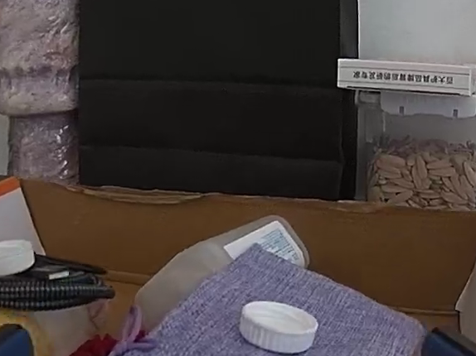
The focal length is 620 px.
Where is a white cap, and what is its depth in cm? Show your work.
Pixel: (276, 326)
Edge pixels: (240, 316), (314, 337)
Size in pixels = √((314 - 240)² + (337 - 316)²) = 77 px
Actual size ≈ 2.9 cm
Depth = focal length · actual size / size in pixels = 620 · 2.9 / 77 = 23.4 cm
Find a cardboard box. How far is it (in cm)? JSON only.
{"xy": [451, 270], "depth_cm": 35.7}
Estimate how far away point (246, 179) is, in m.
0.54
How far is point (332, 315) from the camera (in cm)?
26.5
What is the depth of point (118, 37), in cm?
55.6
